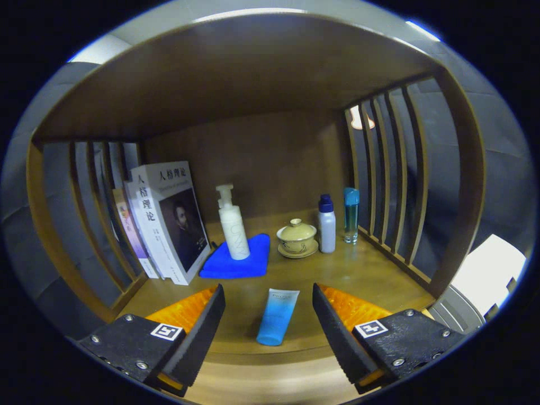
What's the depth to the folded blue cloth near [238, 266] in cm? About 33.4 cm.
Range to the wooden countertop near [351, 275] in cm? About 28.1 cm.
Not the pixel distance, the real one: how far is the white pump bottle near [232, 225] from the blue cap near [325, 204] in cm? About 19.0 cm.
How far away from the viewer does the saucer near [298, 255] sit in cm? About 35.9 cm.
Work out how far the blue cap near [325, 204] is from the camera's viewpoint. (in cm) About 35.2 cm.
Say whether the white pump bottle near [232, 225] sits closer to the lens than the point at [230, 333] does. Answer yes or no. No.
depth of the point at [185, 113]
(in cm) About 29.2 cm.
